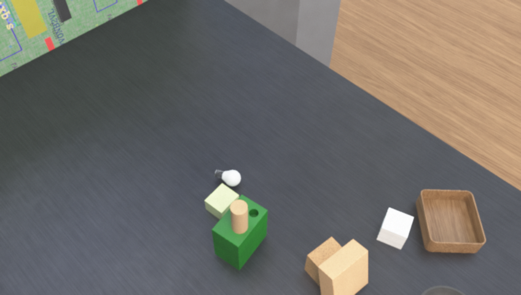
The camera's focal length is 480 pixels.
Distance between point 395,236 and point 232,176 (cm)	27.6
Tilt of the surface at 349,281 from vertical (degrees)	15
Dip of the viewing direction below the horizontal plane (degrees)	52
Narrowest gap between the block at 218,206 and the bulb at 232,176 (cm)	1.1
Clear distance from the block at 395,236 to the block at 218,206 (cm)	22.8
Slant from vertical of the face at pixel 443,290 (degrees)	28
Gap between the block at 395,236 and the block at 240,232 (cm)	17.5
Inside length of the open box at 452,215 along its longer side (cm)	9.2
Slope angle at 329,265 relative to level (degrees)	15
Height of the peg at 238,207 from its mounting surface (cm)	5.3
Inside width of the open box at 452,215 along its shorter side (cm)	8.1
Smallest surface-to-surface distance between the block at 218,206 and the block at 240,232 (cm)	2.4
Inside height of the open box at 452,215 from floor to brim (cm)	2.8
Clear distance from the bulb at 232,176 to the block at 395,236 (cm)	24.1
